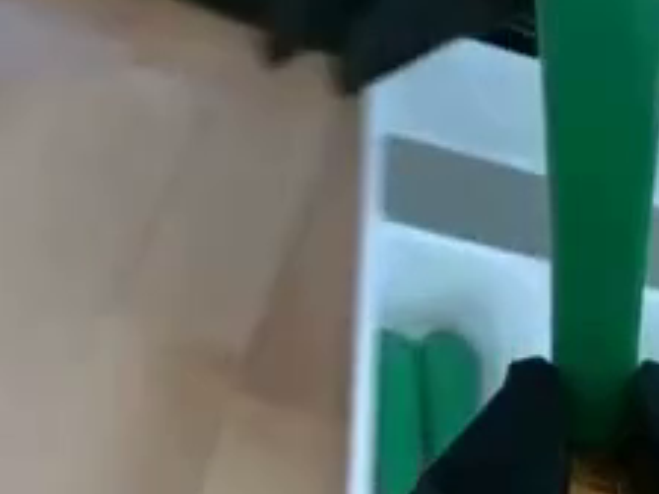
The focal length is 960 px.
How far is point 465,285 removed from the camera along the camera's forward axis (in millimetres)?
328

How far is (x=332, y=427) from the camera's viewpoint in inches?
12.14

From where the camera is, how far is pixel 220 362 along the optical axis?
0.314 metres

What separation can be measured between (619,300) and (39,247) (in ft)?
0.864

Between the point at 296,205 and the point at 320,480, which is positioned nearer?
the point at 320,480

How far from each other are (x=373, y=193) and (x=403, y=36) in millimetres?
73

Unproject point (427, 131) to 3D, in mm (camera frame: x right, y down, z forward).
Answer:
(44, -51, 422)

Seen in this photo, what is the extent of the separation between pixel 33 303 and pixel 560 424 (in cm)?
24.9

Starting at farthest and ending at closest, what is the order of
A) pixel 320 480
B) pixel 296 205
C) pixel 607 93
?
1. pixel 296 205
2. pixel 320 480
3. pixel 607 93

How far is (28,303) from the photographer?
30.9 cm

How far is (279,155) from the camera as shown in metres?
0.391

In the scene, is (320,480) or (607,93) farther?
(320,480)

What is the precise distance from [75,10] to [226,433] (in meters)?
0.208

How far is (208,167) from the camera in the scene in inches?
14.78

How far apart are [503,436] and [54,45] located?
0.348 meters

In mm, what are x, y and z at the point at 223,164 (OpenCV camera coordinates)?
(-39, -32, 379)

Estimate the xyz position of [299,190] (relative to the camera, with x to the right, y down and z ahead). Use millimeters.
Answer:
(-10, -22, 380)

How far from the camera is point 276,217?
1.200ft

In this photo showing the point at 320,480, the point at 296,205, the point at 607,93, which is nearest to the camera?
the point at 607,93

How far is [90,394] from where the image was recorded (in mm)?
293

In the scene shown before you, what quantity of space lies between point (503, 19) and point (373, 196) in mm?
75

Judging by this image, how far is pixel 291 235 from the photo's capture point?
362mm
